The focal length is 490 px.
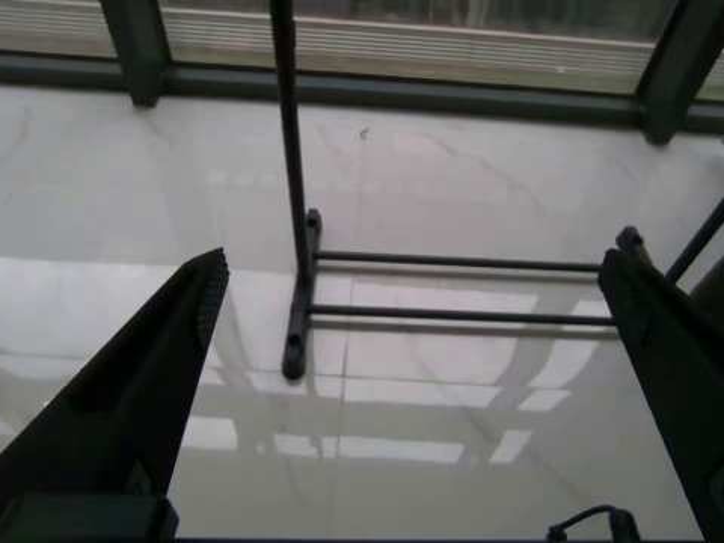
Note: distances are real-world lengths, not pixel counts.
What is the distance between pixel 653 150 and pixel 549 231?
1.790 ft

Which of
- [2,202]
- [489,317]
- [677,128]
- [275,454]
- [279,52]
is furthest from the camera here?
[677,128]

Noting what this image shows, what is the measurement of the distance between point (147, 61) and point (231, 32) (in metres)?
0.25

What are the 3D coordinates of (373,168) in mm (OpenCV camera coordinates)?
(29, -271, 1284)

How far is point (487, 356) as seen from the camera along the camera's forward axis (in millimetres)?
909

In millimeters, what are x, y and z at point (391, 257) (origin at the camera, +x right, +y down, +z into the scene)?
(61, -30, 1030)

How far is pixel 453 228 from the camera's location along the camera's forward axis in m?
1.15

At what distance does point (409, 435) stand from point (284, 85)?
1.854ft

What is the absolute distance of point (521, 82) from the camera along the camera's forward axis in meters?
1.48

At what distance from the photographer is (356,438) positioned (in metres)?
0.80

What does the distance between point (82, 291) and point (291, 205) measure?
0.48 metres

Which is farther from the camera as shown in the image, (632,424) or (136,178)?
(136,178)

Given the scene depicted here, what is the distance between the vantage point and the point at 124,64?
1.35 metres

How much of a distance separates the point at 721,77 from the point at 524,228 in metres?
0.88

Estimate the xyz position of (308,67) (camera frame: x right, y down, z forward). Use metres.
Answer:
(-0.162, -0.618, 1.481)

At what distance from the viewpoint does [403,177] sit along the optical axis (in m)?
1.26

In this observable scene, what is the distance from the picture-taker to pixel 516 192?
124.8cm

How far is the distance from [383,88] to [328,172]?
0.37 metres

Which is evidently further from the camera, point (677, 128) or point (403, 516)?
point (677, 128)

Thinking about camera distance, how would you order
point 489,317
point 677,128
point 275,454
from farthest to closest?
point 677,128 > point 489,317 > point 275,454

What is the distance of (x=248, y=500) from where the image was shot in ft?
2.37

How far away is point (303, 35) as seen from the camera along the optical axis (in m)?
1.42

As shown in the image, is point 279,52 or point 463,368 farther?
point 463,368
